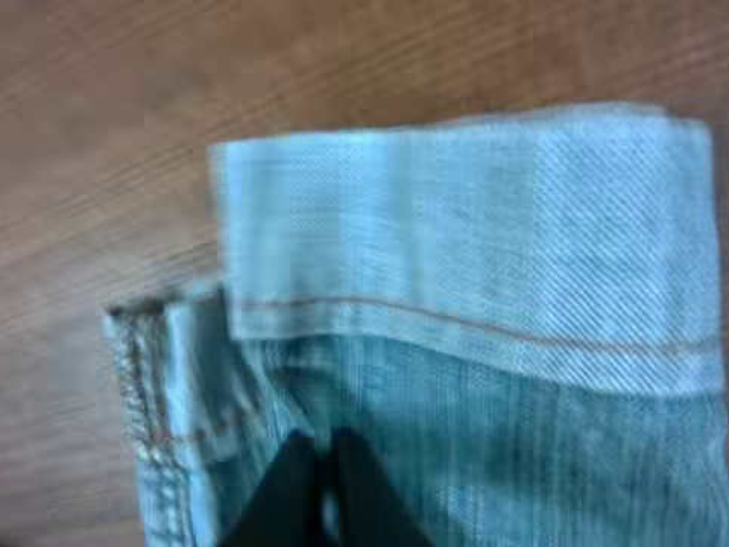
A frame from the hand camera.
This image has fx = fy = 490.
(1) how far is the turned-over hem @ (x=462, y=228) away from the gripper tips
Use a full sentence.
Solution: The turned-over hem @ (x=462, y=228) is located 0.049 m from the end effector's fingertips.
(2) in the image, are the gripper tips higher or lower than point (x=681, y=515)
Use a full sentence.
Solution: In the image, the gripper tips appear higher than point (x=681, y=515).
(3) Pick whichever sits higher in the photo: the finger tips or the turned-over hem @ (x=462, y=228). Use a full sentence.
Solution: The turned-over hem @ (x=462, y=228) is higher in the photo.
